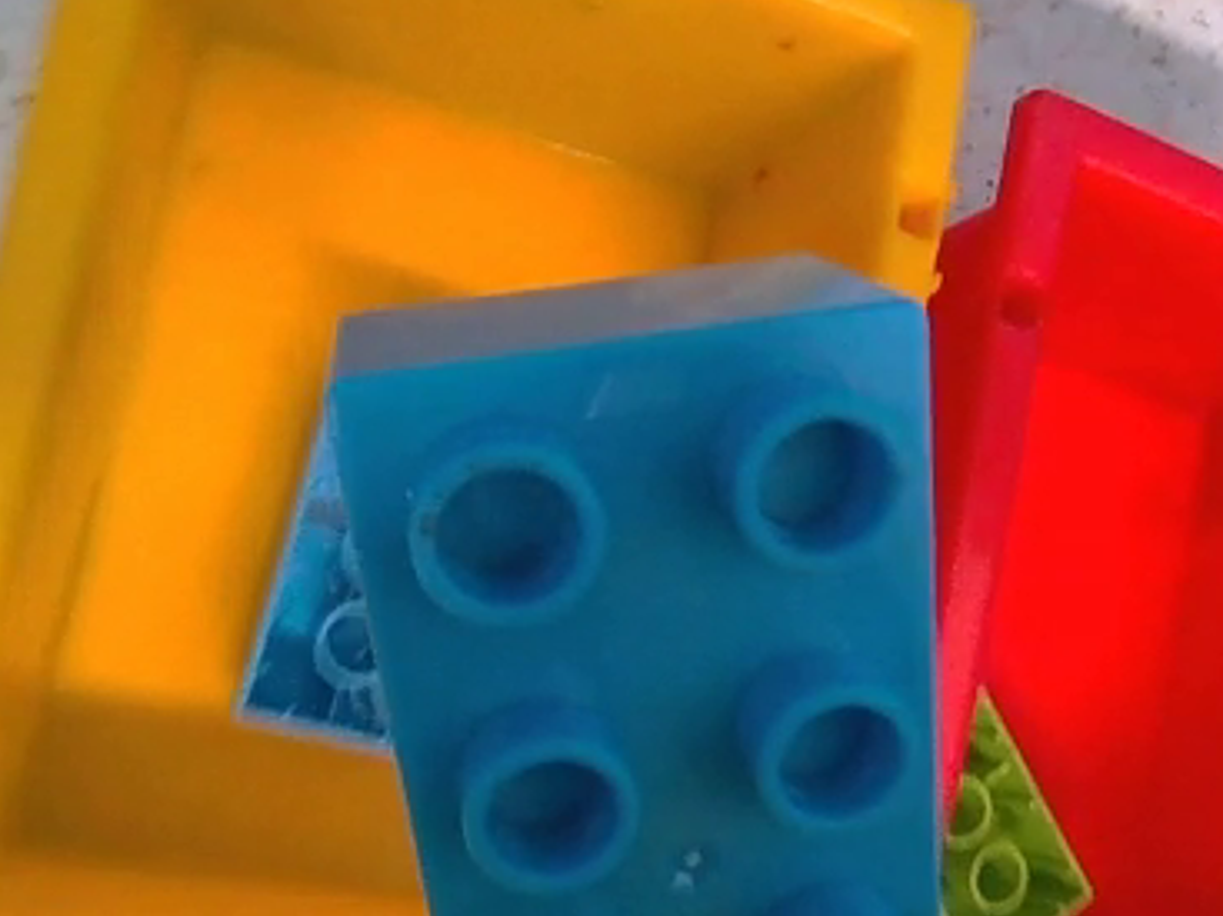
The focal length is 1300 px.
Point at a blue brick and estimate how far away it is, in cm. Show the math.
Position in the image: (634, 497)
Opposite edges: (410, 817), (932, 751)
Size in pixels = √((932 − 410)² + (817 − 751)²) = 526 px
True size ≈ 3.1 cm
Distance = focal length × true size / size in pixels = 1300 × 3.1 / 526 = 7.7 cm
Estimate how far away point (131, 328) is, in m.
0.215
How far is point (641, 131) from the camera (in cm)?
22.9
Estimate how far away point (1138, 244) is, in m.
0.222
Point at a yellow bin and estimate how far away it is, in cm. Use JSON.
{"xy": [391, 48], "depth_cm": 21.6}
